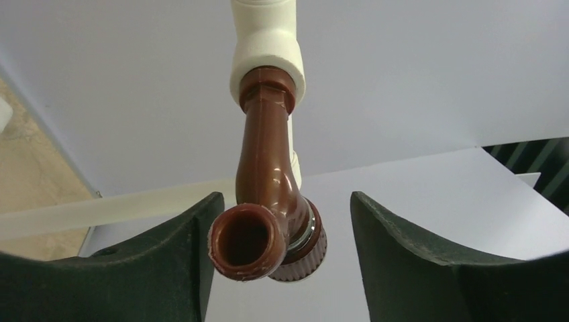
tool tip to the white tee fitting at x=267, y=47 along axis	4.5 centimetres.
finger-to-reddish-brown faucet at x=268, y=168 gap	4.4 centimetres.
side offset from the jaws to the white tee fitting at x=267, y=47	Left by 0.9 centimetres.
